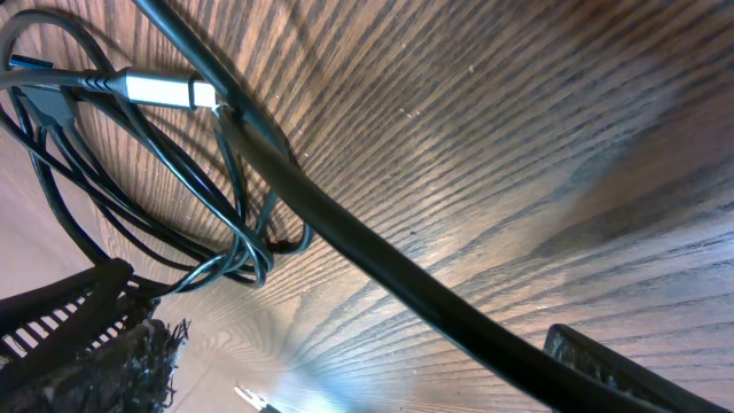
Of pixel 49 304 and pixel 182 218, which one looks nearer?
pixel 49 304

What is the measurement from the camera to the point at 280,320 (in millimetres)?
285

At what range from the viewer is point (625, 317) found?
106mm

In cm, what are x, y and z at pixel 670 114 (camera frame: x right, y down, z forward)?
(5.5, -1.6, 6.6)

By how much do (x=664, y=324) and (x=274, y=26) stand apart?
5.14 inches

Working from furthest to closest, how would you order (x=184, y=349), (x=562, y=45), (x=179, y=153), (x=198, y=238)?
(x=184, y=349) > (x=198, y=238) > (x=179, y=153) > (x=562, y=45)

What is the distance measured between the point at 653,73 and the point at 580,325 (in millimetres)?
85

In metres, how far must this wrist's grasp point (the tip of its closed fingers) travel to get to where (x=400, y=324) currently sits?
0.094

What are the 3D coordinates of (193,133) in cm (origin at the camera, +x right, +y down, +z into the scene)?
(-6.8, -2.8, 14.7)

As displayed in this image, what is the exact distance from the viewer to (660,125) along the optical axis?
68 millimetres

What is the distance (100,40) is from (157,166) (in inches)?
2.74

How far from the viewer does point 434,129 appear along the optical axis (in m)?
0.092

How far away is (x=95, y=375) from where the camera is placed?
0.216 feet

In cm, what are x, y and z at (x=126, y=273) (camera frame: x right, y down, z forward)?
(-13.0, 3.8, 20.2)

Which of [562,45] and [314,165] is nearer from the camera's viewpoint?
[562,45]

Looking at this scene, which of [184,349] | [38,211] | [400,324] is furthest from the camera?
[184,349]

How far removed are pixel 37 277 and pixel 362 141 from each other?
917mm

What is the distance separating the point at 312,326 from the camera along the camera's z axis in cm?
25.5

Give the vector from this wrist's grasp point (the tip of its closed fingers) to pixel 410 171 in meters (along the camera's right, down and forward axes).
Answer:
(0.013, -0.044, 0.011)

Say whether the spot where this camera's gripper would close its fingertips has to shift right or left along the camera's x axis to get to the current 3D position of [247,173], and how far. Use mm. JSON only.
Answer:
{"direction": "left", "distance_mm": 47}

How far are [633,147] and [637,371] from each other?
0.042 meters

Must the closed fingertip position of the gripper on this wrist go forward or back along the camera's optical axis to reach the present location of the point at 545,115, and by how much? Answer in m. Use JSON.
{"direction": "back", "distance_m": 0.019}

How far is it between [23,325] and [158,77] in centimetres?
15.2

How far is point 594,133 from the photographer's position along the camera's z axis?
74 mm

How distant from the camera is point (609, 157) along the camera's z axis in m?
0.076

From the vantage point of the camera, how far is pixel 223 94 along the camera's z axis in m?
0.112

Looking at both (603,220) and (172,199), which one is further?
(172,199)
